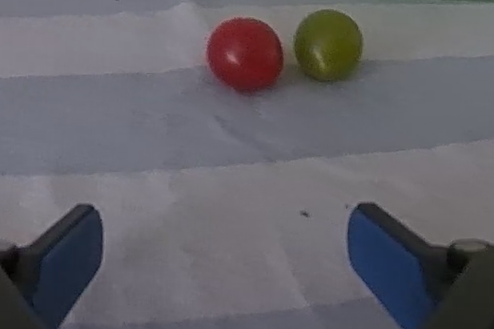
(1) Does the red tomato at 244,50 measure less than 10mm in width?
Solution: no
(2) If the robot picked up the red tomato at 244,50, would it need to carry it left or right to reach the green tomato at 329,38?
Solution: right
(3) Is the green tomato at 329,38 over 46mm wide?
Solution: no
